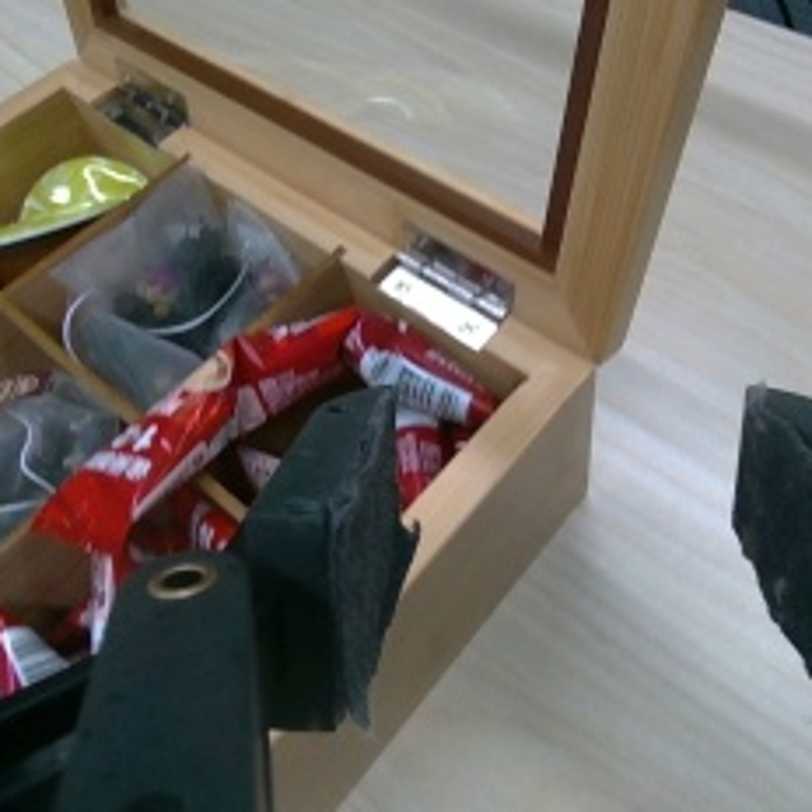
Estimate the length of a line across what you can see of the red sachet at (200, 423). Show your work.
Real size ≈ 8.5 cm
Endpoints: (59, 536), (346, 308)
Apparent size = √((346 − 59)² + (536 − 308)²) = 367 px
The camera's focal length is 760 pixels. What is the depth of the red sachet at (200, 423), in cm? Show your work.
Distance from the camera = focal length × real size / apparent size = 760 × 8.5 / 367 = 17.6 cm
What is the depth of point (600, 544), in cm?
24.1
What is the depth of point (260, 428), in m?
0.20
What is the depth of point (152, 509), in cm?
17.8
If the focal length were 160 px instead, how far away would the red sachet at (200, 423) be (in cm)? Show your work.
Distance from the camera = focal length × real size / apparent size = 160 × 8.5 / 367 = 3.7 cm
